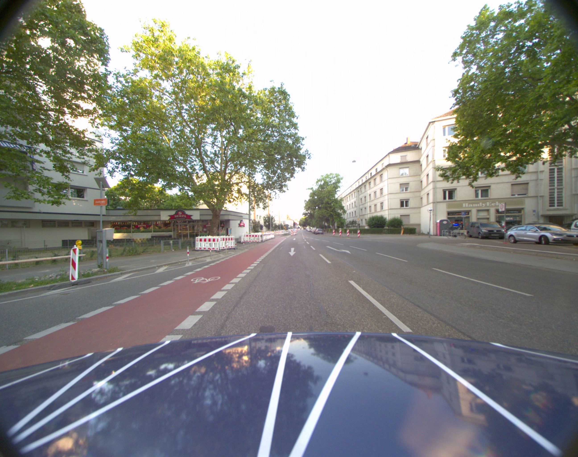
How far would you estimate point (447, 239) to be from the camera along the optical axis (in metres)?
22.7

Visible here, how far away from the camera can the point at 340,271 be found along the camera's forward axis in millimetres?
7675

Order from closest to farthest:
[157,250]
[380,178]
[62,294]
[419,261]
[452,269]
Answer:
[62,294] → [452,269] → [419,261] → [157,250] → [380,178]

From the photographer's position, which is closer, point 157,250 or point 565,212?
point 157,250

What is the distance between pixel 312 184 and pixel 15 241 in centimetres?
4978

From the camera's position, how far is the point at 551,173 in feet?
87.7

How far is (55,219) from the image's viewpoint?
1881 cm

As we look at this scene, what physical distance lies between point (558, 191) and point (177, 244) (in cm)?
4451

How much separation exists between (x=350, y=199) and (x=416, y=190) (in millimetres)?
35192

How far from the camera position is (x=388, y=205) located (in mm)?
40208

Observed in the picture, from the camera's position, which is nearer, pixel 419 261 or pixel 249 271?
pixel 249 271

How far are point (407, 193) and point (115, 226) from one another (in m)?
46.0

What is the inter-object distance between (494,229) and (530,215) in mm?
8837

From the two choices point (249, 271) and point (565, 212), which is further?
point (565, 212)

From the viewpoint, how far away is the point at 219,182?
15414 millimetres

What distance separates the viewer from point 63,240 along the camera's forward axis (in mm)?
20549

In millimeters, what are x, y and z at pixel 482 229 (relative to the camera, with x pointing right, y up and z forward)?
(21213, 90, 22413)

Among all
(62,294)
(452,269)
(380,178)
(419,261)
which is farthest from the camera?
(380,178)

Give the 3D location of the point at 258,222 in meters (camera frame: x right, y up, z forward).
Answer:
(-8.31, 2.04, 52.72)

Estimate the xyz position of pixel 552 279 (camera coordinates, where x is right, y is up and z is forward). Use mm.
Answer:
(8451, -1558, 6538)

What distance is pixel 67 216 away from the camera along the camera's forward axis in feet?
64.0

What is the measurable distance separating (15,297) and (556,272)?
17451 millimetres

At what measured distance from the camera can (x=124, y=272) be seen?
8560 millimetres
